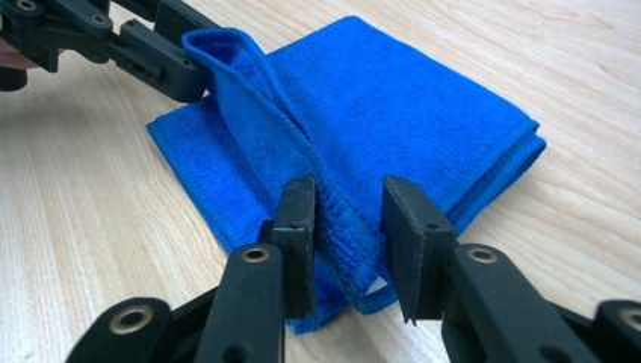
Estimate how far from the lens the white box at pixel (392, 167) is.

no white box in this image

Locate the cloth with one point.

(393, 99)

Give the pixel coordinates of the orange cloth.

can't see any orange cloth

